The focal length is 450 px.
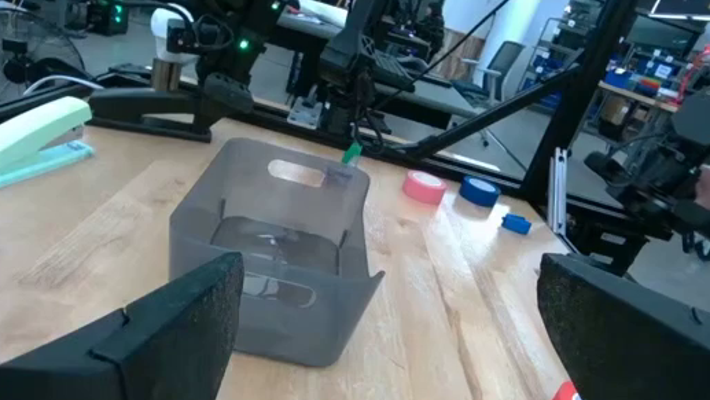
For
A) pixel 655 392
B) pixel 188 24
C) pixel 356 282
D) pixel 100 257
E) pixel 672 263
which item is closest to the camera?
pixel 655 392

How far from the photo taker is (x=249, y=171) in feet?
1.412

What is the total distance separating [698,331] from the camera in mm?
68

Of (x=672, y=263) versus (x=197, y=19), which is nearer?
(x=197, y=19)

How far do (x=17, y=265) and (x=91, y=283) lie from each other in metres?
0.052

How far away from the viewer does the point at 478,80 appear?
417.0 centimetres

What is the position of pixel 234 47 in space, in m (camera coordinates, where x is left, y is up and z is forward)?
(0.148, 0.187, 0.535)

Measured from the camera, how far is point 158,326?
0.069 metres

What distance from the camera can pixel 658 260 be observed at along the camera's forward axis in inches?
129.27

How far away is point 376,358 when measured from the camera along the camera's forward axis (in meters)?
0.334

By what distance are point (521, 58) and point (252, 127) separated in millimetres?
3995

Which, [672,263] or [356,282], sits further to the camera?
[672,263]

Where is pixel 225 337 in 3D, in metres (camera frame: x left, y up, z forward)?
(0.027, -0.029, 0.094)

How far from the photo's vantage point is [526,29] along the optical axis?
157.22 inches

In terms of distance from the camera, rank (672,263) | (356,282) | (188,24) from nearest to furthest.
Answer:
(356,282), (188,24), (672,263)

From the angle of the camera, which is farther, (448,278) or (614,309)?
(448,278)

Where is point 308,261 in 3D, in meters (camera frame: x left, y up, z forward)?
(0.044, -0.058, 0.419)

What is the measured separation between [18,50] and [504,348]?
2.662m

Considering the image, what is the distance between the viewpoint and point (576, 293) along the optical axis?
91mm

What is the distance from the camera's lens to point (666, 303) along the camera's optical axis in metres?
0.078

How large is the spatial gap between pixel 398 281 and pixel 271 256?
12.6cm

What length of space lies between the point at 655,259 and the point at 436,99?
10.078 ft

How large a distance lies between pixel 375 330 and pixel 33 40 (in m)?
2.606
